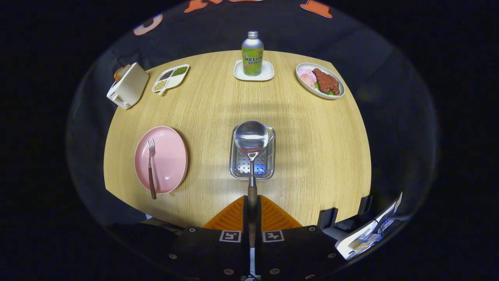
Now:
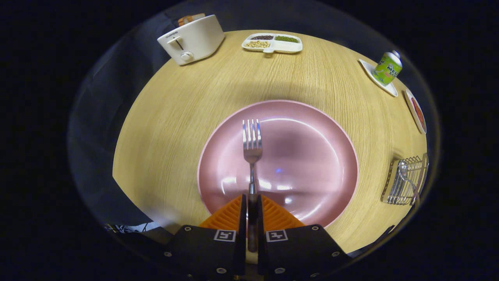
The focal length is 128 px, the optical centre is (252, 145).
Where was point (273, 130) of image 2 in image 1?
[158, 141]
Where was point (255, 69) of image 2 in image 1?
[156, 107]
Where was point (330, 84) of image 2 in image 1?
[191, 103]
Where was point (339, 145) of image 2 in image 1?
[180, 141]
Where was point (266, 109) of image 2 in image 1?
[152, 133]
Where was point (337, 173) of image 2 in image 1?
[183, 156]
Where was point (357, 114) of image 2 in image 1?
[205, 116]
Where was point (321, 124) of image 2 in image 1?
[172, 133]
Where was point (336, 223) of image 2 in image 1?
[199, 188]
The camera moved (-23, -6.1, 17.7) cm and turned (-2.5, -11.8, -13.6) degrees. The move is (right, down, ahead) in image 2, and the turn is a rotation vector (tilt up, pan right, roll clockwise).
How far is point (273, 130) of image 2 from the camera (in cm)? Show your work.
In image 1: (158, 141)
Lens distortion: too large to triangulate
Depth by eye ≈ 17.5 cm
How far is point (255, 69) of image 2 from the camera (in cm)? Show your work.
In image 1: (156, 107)
Lens distortion: too large to triangulate
Depth by eye ≈ 22.0 cm
